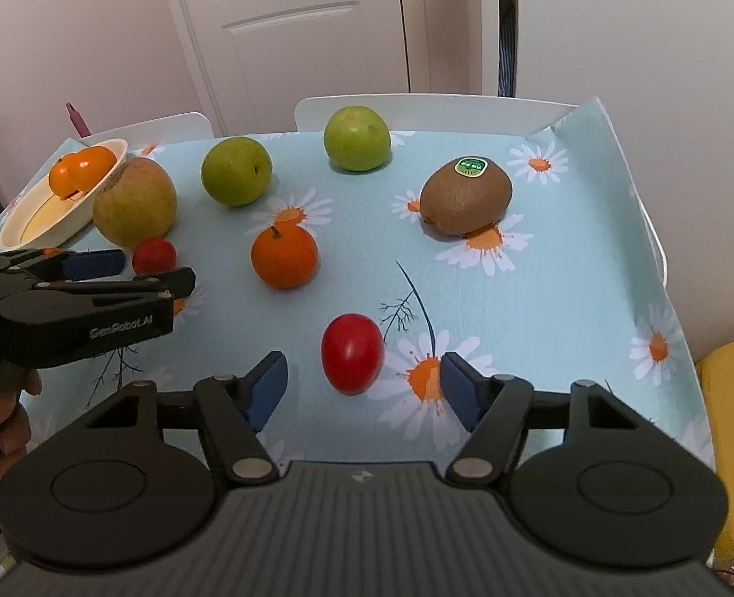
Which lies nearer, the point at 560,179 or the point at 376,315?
the point at 376,315

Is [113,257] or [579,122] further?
[579,122]

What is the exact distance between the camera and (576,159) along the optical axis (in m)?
0.245

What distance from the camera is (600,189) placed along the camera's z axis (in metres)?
0.213

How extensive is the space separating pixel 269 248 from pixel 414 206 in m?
0.107

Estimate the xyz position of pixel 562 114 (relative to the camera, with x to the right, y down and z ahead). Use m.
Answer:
(0.172, -0.156, 0.265)

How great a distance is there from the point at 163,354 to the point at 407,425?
0.475 feet

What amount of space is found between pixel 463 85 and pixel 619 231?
1063 millimetres

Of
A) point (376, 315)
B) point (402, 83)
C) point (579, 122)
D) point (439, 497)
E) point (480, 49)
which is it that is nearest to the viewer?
point (439, 497)

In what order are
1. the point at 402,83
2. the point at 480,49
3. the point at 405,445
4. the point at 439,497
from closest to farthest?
1. the point at 439,497
2. the point at 405,445
3. the point at 480,49
4. the point at 402,83

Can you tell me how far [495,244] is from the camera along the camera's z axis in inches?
8.76

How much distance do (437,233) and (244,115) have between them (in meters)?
1.343

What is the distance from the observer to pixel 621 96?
0.945 ft

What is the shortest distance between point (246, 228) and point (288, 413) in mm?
147

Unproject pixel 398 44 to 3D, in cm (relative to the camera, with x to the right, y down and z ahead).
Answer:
(10.2, -77.6, 95.8)

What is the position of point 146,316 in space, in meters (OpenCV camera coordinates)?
(-0.098, 0.010, 0.148)

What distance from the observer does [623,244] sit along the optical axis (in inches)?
7.37

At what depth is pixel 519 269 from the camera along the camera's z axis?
0.207 metres

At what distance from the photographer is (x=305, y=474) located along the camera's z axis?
58 mm

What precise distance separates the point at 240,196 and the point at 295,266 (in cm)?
9.6

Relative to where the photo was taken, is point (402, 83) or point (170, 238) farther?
point (402, 83)

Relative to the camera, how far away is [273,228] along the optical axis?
205 mm

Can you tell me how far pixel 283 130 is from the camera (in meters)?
1.307
